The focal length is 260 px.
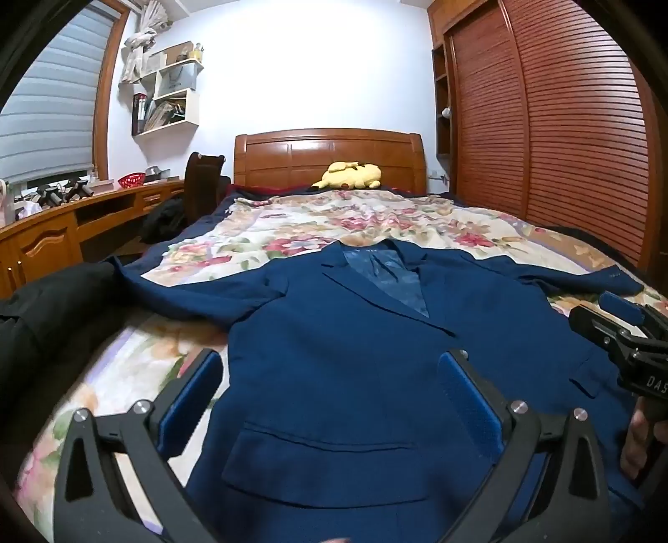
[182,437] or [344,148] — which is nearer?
[182,437]

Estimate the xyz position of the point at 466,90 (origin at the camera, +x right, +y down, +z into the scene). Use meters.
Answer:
(0.890, -1.242, 1.185)

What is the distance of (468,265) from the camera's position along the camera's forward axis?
0.45m

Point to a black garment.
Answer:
(46, 309)

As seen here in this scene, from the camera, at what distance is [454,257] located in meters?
0.49

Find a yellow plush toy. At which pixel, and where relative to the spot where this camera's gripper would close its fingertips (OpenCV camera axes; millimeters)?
(351, 176), offset (129, -711, 1483)

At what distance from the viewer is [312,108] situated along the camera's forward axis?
168.8 centimetres

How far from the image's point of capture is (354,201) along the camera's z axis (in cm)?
140.5

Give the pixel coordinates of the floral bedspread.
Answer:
[313,222]

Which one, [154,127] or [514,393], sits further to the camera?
[154,127]

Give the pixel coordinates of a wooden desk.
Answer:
[63, 226]

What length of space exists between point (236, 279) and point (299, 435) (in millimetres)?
259

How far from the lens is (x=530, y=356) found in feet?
0.72

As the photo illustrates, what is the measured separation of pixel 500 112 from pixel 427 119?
94.3 centimetres

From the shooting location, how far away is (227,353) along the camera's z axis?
0.26 metres

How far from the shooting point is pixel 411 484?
0.11 meters

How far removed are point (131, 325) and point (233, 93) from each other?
6.741ft

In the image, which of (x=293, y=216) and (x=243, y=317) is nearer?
(x=243, y=317)

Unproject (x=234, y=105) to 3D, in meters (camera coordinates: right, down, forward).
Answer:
(-0.782, -1.378, 1.600)

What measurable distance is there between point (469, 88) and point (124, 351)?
1.98m

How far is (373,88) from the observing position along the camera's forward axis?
5.408 ft

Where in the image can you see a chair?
(205,184)

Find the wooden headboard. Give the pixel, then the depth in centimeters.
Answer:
[330, 155], 175.1 centimeters
